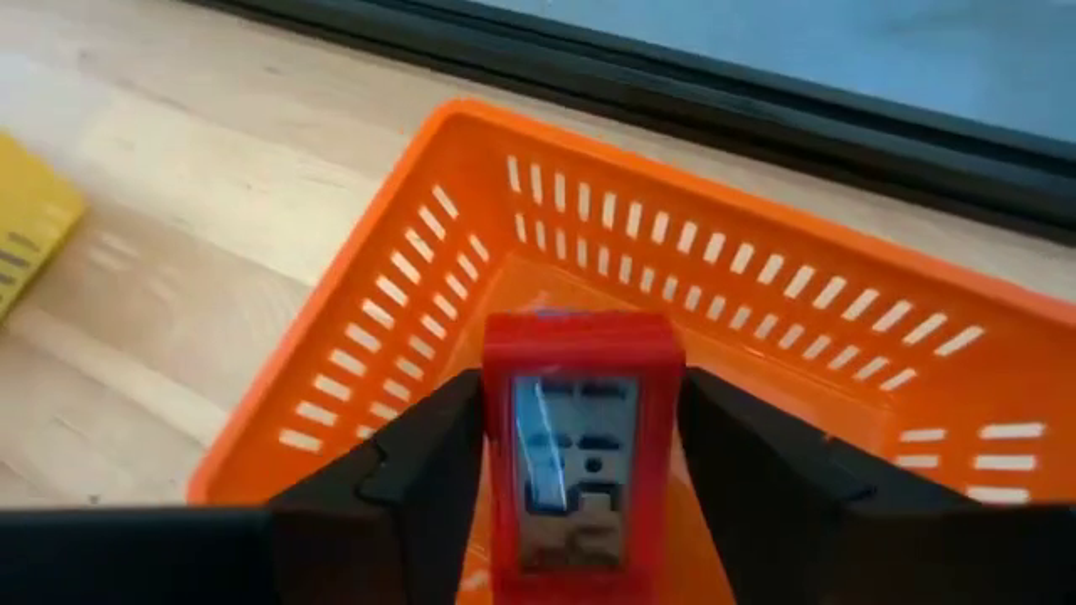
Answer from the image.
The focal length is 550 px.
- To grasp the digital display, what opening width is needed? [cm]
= 2.0
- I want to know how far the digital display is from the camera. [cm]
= 9.2
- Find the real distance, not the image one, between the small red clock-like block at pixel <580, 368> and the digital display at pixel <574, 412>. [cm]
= 0.8
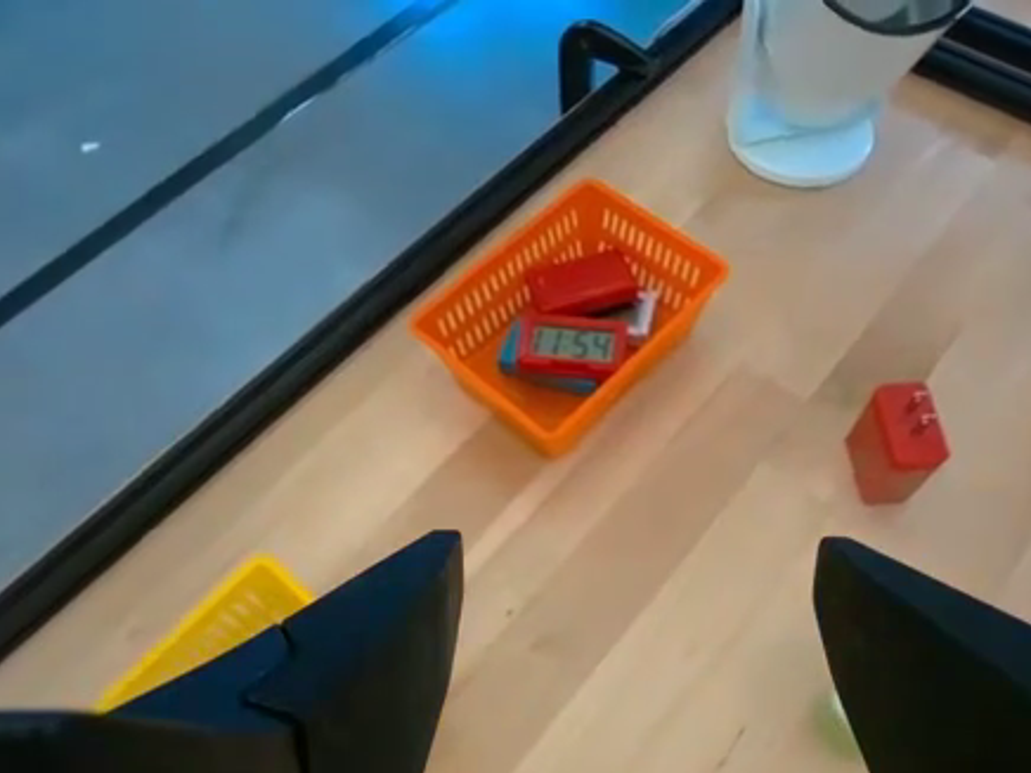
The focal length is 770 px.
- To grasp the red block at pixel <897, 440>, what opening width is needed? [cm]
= 5.1
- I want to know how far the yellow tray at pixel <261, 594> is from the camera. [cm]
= 36.6
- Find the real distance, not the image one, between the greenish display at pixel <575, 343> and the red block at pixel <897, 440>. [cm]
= 18.1
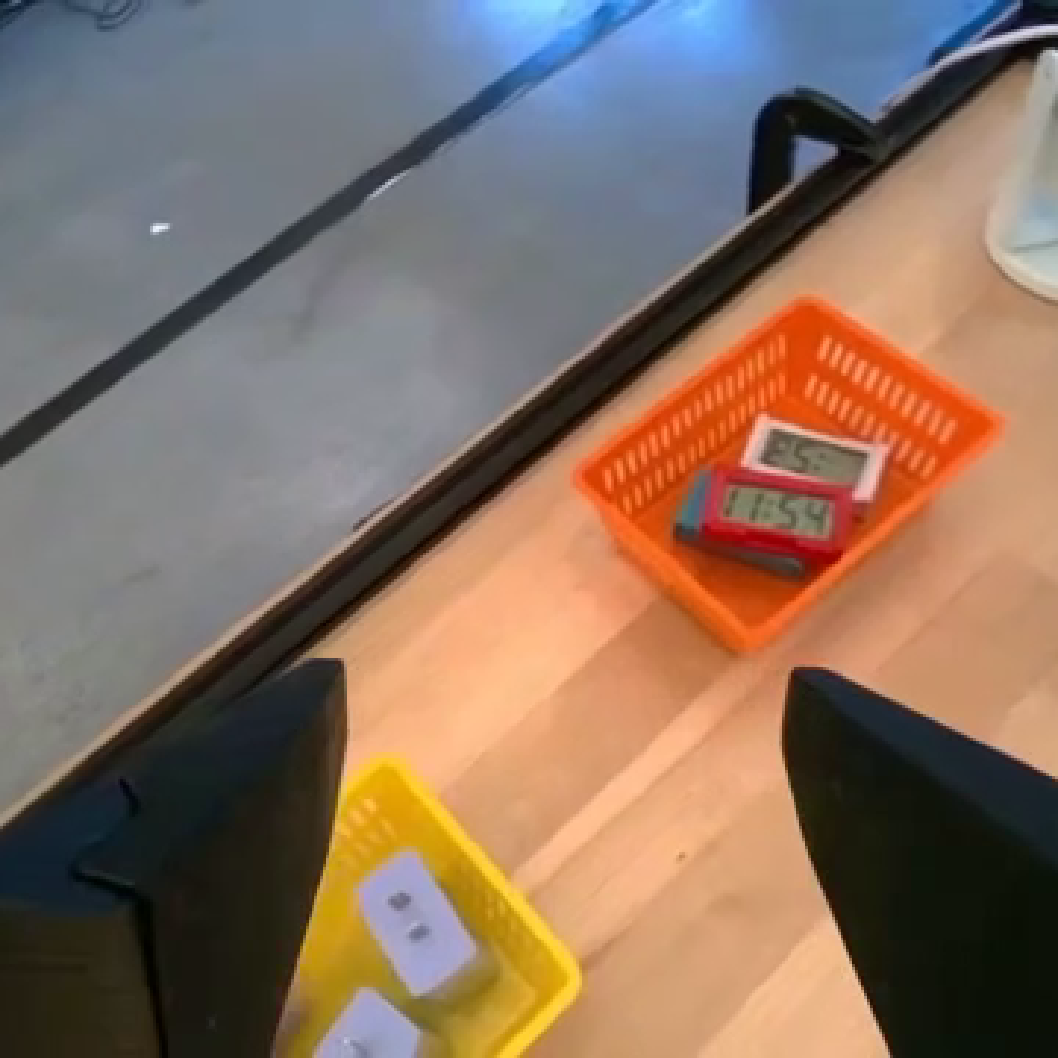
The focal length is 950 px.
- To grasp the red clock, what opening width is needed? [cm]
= 3.7
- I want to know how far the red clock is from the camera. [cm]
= 42.3
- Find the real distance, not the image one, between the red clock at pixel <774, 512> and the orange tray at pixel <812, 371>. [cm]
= 9.3
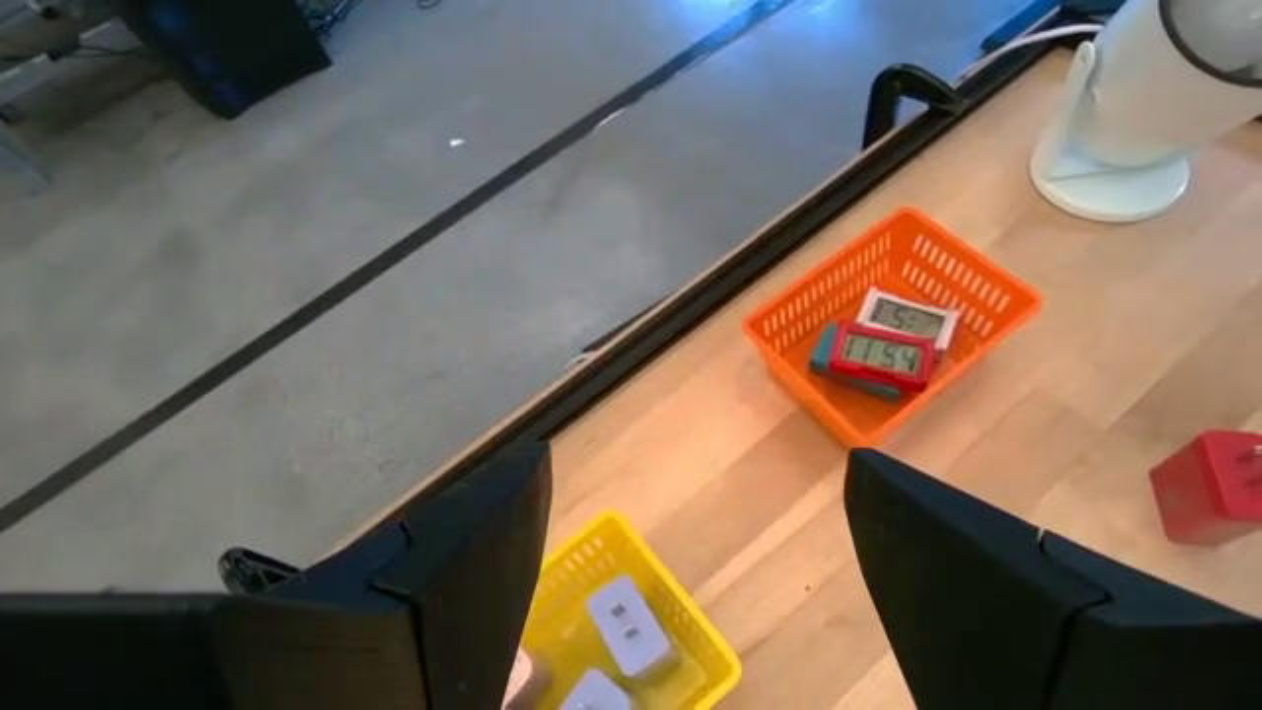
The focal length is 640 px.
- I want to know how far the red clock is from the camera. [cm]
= 41.5
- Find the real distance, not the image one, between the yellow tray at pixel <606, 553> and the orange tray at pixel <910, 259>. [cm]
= 29.7
